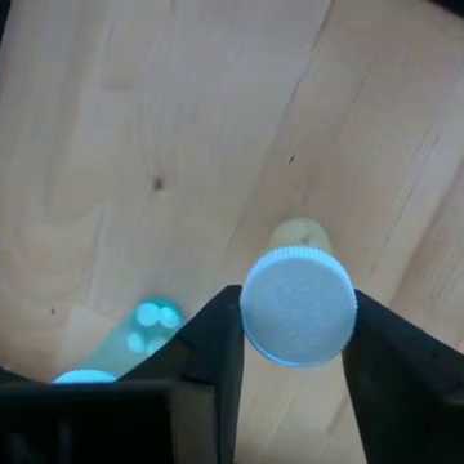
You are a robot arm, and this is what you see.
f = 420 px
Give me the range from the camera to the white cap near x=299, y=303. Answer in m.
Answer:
0.086 metres
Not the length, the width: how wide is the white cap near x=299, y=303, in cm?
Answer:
2.4 centimetres
